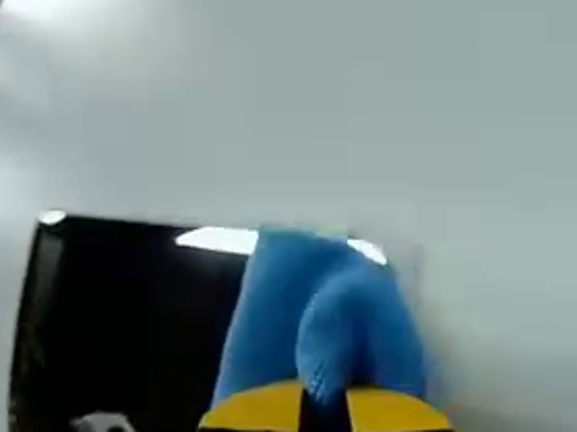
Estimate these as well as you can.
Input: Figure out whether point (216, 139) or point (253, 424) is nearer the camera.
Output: point (253, 424)
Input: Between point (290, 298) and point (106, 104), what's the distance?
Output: 20.1 centimeters
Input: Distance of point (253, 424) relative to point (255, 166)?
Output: 11.1 centimeters
